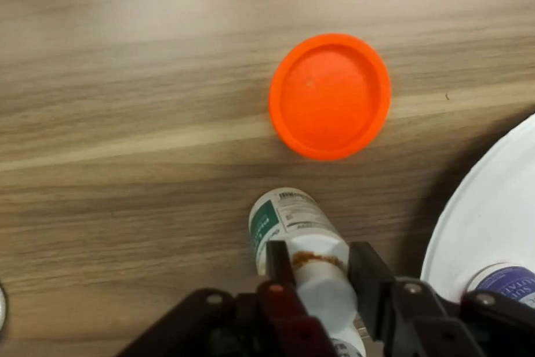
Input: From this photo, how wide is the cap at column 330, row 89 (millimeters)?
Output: roughly 50mm
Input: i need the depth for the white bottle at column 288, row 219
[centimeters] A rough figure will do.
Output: Estimated at 19cm.
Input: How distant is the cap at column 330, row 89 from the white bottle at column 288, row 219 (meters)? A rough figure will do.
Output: Just about 0.06m.
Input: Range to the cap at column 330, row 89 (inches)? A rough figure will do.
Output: Roughly 7in from the viewpoint.
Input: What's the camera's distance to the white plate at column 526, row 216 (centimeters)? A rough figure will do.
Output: Its depth is about 25cm.
